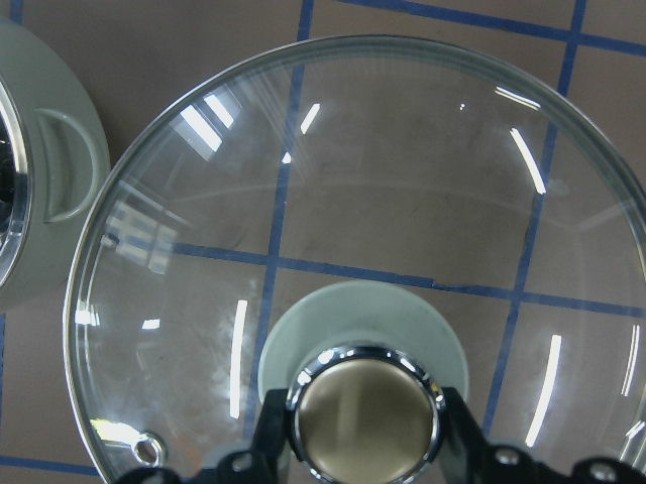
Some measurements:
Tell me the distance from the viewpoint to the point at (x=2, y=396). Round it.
0.45 meters
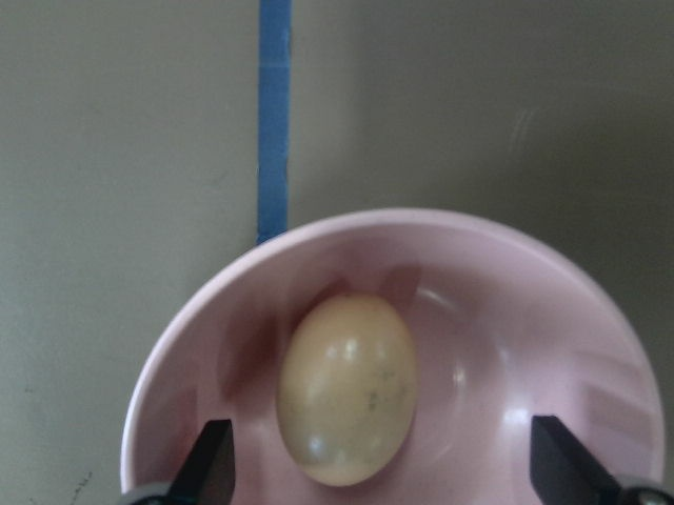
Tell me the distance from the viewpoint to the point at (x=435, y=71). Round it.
0.16 meters
